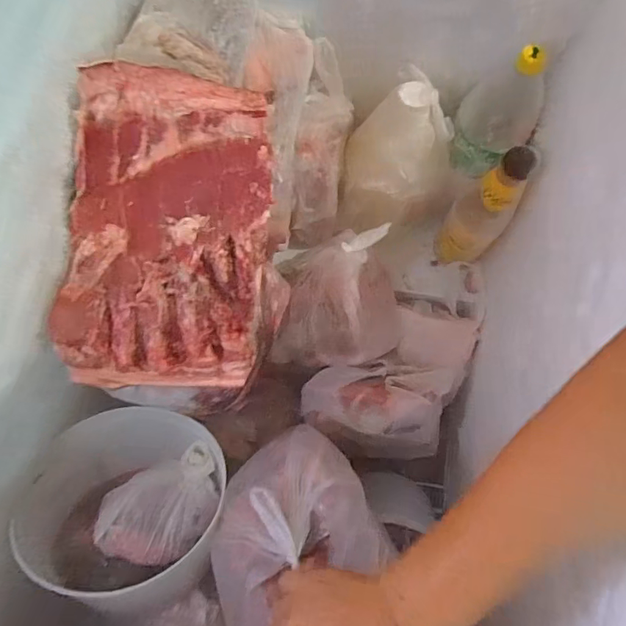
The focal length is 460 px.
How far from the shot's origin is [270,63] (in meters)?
0.546

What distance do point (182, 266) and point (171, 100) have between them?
5.82 inches

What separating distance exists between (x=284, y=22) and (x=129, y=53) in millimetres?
199

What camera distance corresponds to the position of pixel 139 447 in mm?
578

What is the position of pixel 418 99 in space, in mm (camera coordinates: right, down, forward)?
(131, -265, 568)

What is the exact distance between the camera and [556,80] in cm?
54.6

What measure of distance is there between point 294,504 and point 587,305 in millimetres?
347

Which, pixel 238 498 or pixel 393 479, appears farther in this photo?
pixel 393 479

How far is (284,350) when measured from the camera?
2.205 ft

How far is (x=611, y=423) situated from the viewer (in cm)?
25.1

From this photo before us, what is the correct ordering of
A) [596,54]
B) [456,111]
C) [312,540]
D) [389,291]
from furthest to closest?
[389,291] > [456,111] > [596,54] > [312,540]

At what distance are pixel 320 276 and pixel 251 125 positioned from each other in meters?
0.253

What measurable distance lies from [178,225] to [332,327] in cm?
29.5

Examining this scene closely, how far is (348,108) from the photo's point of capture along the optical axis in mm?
675

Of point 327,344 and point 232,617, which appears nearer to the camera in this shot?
point 232,617

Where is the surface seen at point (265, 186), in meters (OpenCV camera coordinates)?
(-0.047, -0.125, 0.452)

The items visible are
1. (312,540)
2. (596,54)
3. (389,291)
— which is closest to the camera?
(312,540)

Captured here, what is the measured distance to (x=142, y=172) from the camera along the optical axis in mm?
428

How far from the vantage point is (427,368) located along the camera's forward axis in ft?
2.366

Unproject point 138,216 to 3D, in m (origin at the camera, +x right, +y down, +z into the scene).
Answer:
(-0.164, -0.091, 0.428)

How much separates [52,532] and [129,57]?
1.693ft

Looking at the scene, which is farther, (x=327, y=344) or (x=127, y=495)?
(x=327, y=344)

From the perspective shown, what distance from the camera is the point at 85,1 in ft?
1.615
